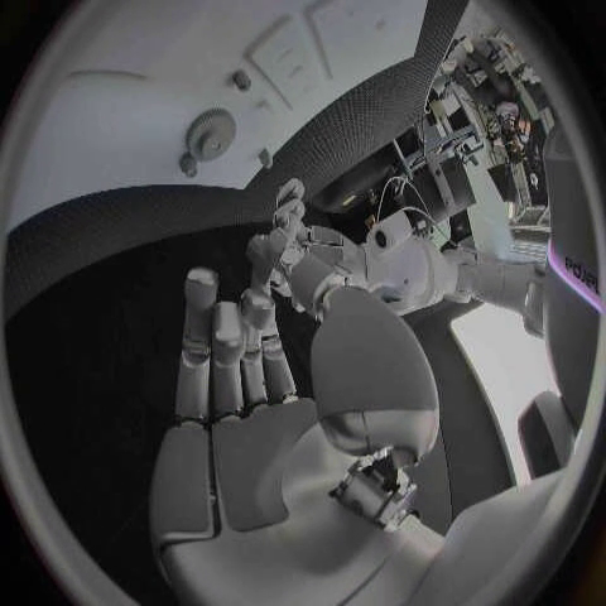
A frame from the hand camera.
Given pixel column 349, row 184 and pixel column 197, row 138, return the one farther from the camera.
pixel column 349, row 184
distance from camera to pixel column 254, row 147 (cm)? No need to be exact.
22
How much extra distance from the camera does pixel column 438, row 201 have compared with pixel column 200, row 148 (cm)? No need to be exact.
76
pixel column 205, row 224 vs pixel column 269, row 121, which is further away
pixel column 205, row 224
